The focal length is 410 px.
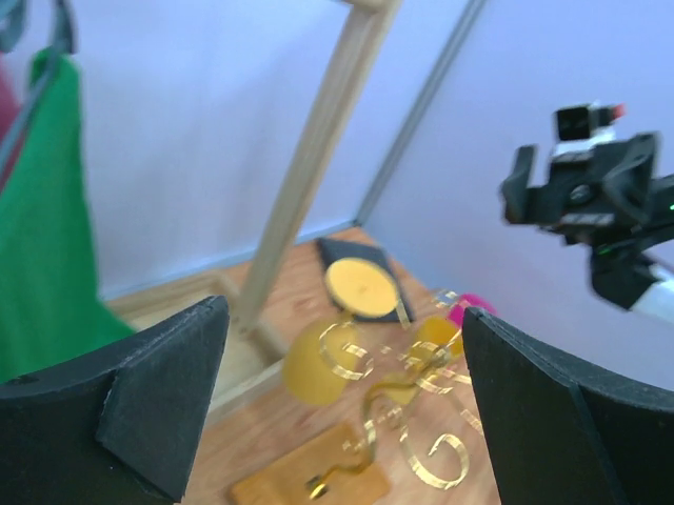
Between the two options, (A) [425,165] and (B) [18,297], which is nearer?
(B) [18,297]

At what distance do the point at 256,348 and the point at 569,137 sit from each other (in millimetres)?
571

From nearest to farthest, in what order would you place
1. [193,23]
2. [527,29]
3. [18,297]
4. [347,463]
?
1. [18,297]
2. [193,23]
3. [347,463]
4. [527,29]

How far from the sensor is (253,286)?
26.11 inches

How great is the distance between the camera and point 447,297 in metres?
1.075

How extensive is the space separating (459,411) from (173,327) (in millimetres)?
800

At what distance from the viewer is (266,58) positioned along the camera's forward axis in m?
0.618

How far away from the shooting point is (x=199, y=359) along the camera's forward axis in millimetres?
121

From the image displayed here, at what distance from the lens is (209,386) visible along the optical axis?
13.1 centimetres

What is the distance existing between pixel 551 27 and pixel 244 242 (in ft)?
2.532

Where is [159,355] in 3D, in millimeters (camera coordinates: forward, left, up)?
(95, 43, -23)

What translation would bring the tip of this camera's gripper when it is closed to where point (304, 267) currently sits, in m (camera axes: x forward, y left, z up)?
(0.800, 0.088, -0.008)

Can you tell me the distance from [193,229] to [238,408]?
0.331m

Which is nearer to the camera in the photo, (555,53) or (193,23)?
(193,23)

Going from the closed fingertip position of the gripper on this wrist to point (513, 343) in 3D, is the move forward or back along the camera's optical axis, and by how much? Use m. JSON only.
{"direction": "back", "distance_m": 0.046}

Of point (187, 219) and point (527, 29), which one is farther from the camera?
point (527, 29)

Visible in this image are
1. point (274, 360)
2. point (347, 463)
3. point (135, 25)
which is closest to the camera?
point (135, 25)

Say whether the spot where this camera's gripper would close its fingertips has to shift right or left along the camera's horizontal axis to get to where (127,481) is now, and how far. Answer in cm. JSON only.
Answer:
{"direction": "left", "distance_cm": 4.4}

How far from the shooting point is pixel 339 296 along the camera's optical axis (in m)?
0.389

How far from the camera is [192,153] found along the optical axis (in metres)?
0.637

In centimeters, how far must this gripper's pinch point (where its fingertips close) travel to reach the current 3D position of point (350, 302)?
23.9

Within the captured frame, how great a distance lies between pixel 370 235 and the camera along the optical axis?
1.227m

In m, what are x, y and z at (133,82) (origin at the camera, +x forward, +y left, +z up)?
(0.499, 0.258, 0.213)

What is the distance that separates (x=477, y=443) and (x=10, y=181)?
2.596ft

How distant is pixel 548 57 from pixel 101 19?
804 millimetres

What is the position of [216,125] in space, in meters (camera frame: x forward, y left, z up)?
(0.637, 0.198, 0.203)

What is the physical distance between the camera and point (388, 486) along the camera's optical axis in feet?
2.001
